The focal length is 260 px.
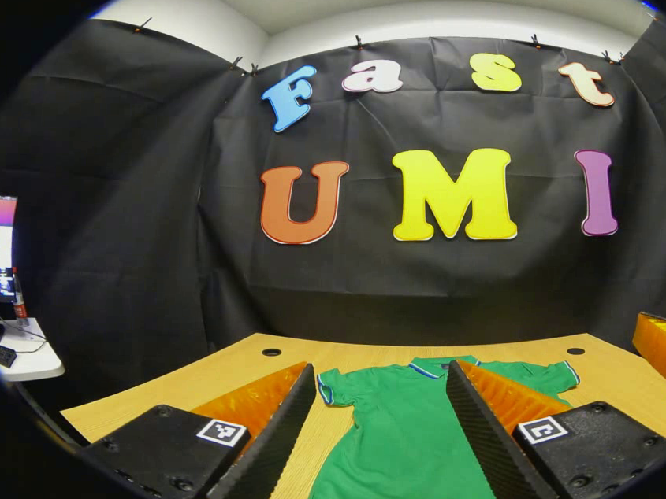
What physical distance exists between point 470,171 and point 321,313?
0.651 metres

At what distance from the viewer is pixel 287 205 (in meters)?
0.800

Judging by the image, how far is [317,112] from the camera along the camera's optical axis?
795 mm

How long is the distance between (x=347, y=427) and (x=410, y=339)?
0.425 metres

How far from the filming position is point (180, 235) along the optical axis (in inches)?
31.61

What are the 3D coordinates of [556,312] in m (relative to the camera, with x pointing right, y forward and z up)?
(0.664, 0.517, -0.226)

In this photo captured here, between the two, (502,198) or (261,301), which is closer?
(502,198)

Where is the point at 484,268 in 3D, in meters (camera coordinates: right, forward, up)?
(0.406, 0.593, -0.061)

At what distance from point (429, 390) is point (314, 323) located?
1.432 ft

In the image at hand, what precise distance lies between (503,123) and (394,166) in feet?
1.329

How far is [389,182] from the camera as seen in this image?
702 mm

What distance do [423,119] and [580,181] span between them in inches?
22.03

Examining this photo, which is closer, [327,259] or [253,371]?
[253,371]

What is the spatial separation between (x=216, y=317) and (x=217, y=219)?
406 millimetres

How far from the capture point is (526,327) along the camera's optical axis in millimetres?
558

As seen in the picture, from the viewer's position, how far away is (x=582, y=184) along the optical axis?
463mm

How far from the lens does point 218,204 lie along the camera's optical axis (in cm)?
84.7

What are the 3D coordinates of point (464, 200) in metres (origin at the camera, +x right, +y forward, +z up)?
(0.359, 0.618, 0.159)

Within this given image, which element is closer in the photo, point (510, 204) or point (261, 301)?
point (510, 204)

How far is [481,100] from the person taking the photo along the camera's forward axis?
58.8 cm

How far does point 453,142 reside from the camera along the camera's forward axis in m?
0.623
